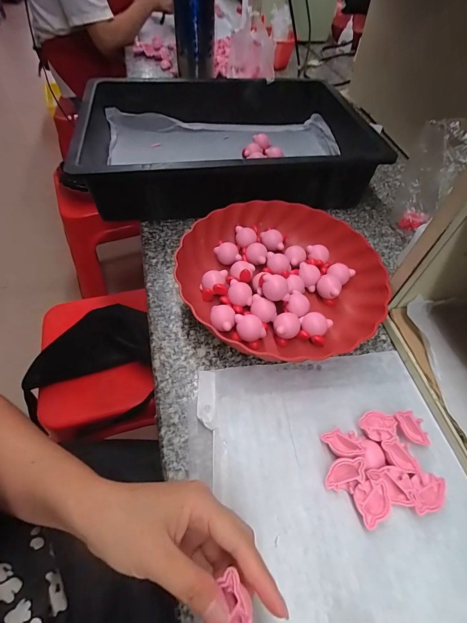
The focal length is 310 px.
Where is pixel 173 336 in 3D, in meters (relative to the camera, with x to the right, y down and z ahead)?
(-0.069, 0.028, 0.358)

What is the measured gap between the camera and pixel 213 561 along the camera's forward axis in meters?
0.21

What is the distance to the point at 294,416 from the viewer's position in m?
0.31

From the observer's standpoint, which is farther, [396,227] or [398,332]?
[396,227]

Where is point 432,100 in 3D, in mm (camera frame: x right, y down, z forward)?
(552, -585, 868)

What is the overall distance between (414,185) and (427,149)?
0.153 ft

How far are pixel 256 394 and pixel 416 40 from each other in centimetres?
95.4

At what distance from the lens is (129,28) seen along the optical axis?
106.5cm

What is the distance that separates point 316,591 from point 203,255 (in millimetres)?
365

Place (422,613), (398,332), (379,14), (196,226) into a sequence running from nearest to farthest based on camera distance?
(422,613) → (398,332) → (196,226) → (379,14)

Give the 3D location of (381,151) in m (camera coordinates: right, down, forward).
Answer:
(0.203, -0.219, 0.430)

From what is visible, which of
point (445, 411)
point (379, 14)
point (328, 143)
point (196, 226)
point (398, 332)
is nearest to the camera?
point (445, 411)

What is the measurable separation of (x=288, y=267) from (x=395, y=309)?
5.38 inches

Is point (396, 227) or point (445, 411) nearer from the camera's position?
point (445, 411)

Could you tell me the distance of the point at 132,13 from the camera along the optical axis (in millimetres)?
1014

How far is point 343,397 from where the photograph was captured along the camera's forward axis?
12.64 inches

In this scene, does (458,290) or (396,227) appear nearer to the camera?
(458,290)

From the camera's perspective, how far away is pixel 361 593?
231mm

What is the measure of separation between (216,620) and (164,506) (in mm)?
64

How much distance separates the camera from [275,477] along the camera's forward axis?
0.903ft

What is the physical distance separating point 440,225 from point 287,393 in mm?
209

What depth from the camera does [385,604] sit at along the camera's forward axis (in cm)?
22.8

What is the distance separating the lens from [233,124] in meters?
0.66
